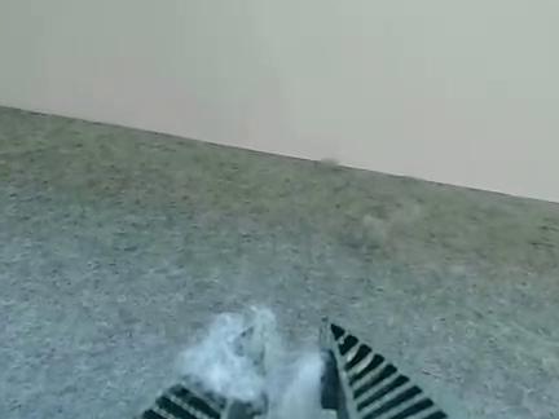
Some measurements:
Given 20 centimetres, is point (236, 120) nearer the camera than that? no
camera to point (21, 378) distance pls
I need it in cm. Roughly is fine. approximately 25 centimetres
At what distance from the camera does point (438, 40) appear, in cm? Roughly is fine. approximately 40 centimetres
Point (281, 78) — depth, in cm? Roughly is fine. approximately 43 centimetres
How far from point (236, 120) is point (281, 78), in cm? Roughly is fine. approximately 5 centimetres
Depth to point (220, 13), please. I need it in cm. Roughly is fine. approximately 42 centimetres
